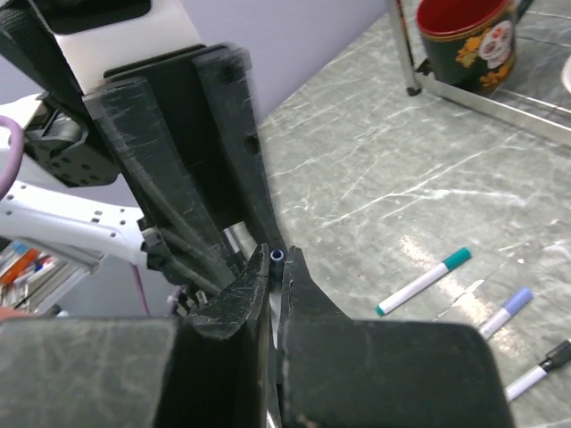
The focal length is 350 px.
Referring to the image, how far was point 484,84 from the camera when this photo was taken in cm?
45.0

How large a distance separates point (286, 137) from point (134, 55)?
508mm

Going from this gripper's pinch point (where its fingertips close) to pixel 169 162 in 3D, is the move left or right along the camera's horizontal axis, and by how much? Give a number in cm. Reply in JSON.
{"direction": "left", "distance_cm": 4.7}

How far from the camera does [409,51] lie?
1.614 ft

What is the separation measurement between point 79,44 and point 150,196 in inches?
2.64

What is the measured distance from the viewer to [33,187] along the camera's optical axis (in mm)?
401

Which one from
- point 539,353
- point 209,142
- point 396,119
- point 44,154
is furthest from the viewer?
point 396,119

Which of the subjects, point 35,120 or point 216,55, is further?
point 35,120

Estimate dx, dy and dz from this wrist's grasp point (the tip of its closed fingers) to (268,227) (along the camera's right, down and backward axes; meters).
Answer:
(-0.005, -0.011, -0.012)

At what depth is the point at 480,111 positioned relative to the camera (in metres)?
0.48

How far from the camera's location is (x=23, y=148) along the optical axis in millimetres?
257

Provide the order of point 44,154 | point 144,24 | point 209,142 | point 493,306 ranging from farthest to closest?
point 493,306
point 44,154
point 209,142
point 144,24

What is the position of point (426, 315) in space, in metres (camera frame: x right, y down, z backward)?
(0.147, 0.112, -0.381)

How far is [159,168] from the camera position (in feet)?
0.49

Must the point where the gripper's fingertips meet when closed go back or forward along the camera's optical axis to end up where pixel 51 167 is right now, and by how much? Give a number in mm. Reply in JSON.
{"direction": "forward", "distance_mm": 115}

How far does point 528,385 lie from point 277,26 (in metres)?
0.65

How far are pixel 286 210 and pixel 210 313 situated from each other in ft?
1.57

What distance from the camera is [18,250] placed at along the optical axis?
2.879 ft

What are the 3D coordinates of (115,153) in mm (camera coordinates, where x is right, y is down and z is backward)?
(-73, -24, -143)

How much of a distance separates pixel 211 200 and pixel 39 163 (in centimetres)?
16.8

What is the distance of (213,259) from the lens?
153mm

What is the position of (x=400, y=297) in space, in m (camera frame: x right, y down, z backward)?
(0.123, 0.097, -0.398)

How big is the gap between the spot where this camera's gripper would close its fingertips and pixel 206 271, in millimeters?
50

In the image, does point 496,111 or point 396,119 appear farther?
point 396,119

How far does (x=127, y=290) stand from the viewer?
2.124 feet

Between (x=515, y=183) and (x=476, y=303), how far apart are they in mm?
152

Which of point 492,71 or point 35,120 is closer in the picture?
point 35,120
